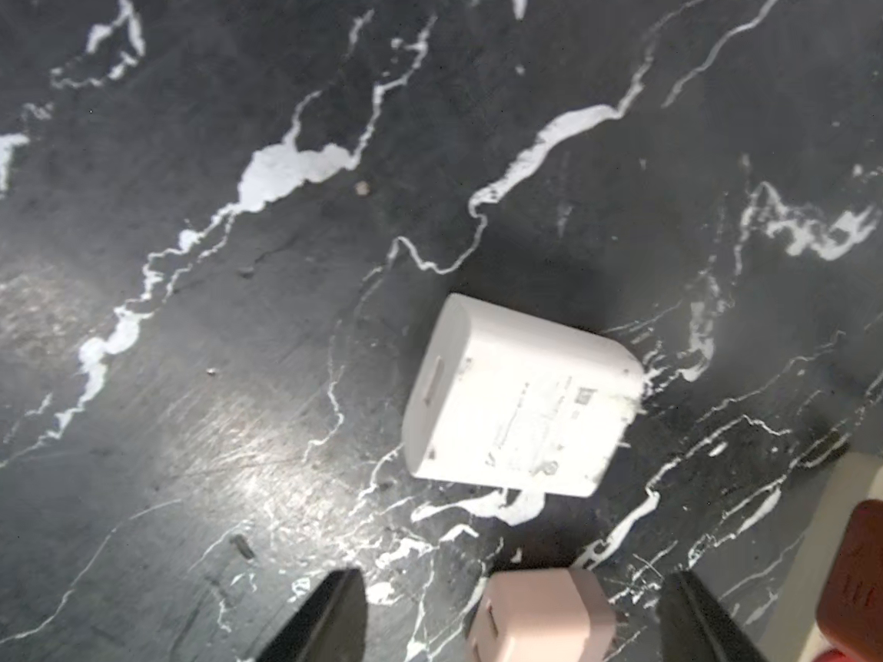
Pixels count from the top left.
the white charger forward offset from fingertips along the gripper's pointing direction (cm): 5
